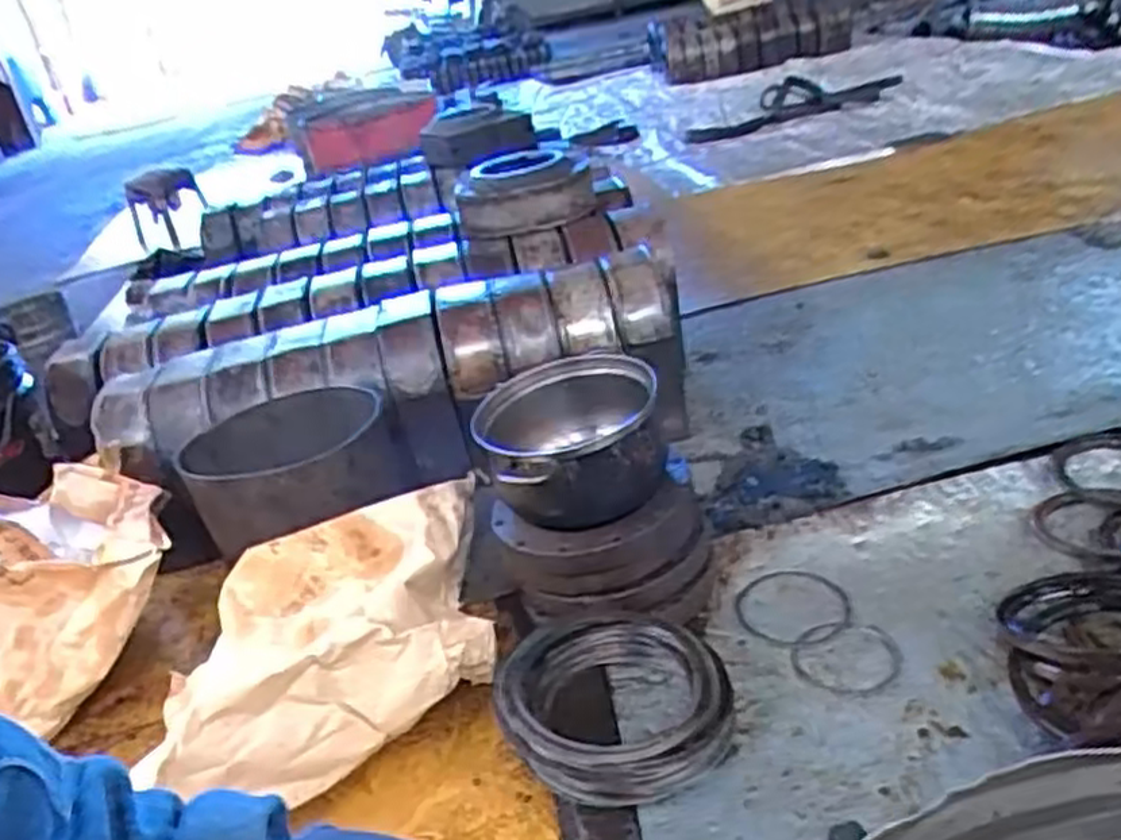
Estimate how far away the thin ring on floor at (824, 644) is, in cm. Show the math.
Endpoints: (789, 659), (903, 659)
Actual size: about 12.3 cm
Size in the image = 903 - 789 = 114 px
Focal length: about 920 px
Distance = focal length * actual size / size in the image = 920 * 12.3 / 114 = 99.3 cm
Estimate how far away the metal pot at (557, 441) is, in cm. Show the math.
Endpoints: (472, 441), (667, 441)
Actual size: about 22.5 cm
Size in the image = 667 - 472 = 195 px
Distance = focal length * actual size / size in the image = 920 * 22.5 / 195 = 106.2 cm
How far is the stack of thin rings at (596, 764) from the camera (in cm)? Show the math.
Endpoints: (494, 709), (735, 709)
Actual size: about 23.8 cm
Size in the image = 735 - 494 = 241 px
Distance = focal length * actual size / size in the image = 920 * 23.8 / 241 = 90.9 cm
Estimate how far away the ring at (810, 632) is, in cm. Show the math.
Endpoints: (733, 607), (853, 607)
Actual size: about 13.8 cm
Size in the image = 853 - 733 = 120 px
Distance = focal length * actual size / size in the image = 920 * 13.8 / 120 = 105.8 cm
